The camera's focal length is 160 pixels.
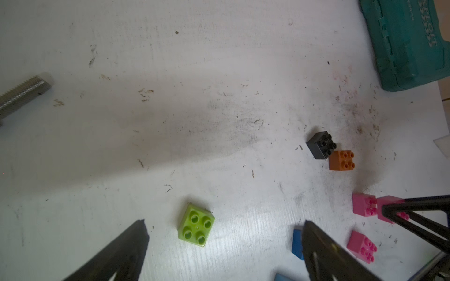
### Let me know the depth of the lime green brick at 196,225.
approximately 17.4 cm

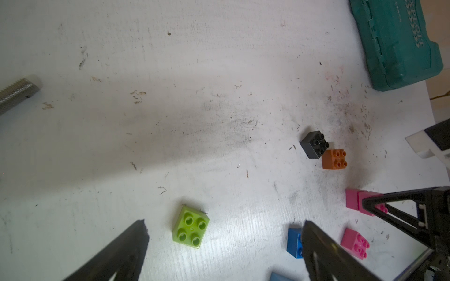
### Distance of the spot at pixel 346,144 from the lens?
approximately 30.5 cm

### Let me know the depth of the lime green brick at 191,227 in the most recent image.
approximately 17.4 cm

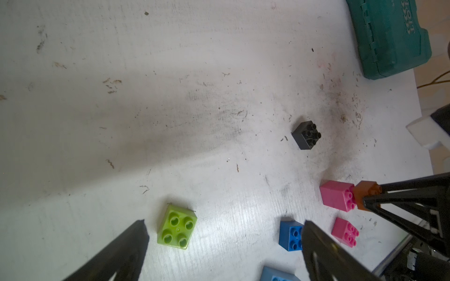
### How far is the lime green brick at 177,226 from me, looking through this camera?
approximately 16.2 cm

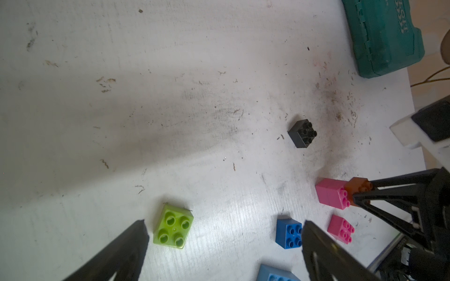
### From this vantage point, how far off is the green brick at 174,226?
approximately 16.1 cm

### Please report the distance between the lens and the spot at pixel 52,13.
approximately 15.0 cm

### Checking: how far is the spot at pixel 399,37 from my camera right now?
approximately 32.1 cm

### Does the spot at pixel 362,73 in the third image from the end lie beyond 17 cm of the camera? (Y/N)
Y

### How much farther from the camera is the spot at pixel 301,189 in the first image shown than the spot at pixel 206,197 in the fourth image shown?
5.4 cm

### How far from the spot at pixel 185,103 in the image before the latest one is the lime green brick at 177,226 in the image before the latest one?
approximately 13.0 cm

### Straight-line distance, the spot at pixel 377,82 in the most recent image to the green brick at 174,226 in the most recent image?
approximately 52.4 cm

